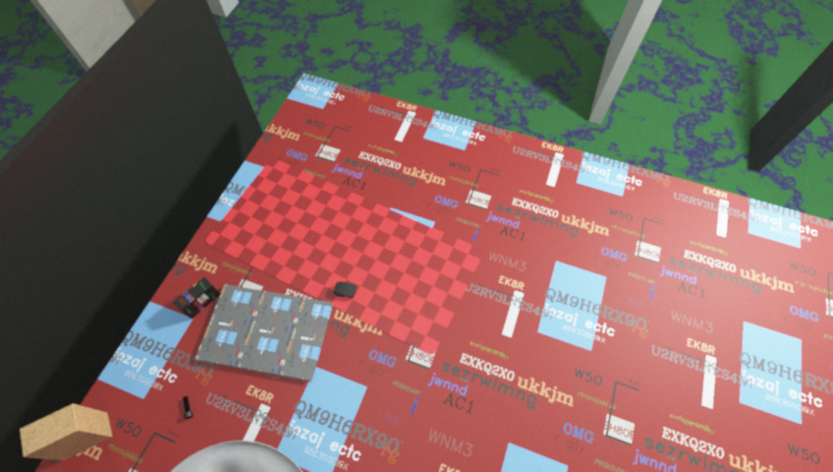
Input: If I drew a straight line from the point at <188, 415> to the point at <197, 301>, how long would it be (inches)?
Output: 6.9 in
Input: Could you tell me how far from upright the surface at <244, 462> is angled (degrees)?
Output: 48 deg
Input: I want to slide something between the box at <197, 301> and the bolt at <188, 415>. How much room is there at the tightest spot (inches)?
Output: 5.0 in
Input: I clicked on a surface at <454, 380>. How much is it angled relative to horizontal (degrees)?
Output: 0 deg
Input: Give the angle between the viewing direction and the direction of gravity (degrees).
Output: 28 deg
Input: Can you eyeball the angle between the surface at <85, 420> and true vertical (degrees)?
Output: 0 deg
